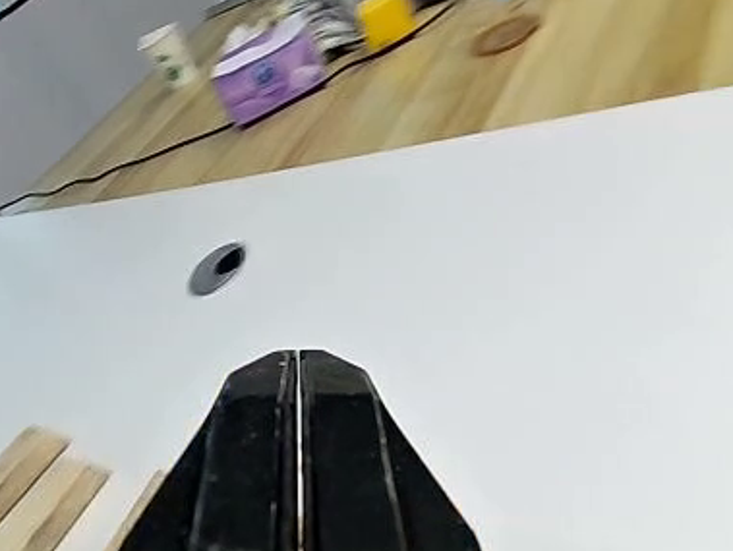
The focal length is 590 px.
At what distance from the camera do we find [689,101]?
1.221 feet

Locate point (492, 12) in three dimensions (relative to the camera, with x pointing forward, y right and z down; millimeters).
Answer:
(604, 112, -241)

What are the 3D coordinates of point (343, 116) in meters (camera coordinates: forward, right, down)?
(0.611, -0.025, -0.156)

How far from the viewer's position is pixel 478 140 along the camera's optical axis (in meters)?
0.44

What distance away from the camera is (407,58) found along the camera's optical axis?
630mm

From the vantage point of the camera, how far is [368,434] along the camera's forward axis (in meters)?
0.07

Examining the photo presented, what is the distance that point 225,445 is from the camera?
66 mm

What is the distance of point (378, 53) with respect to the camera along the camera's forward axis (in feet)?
2.23

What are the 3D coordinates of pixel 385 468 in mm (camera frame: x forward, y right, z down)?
(65, 2, 22)

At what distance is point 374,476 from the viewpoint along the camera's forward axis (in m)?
0.06

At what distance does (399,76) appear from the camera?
0.61 meters

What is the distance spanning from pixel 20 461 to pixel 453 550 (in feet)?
1.45

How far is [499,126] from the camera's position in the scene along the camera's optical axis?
46.2 centimetres
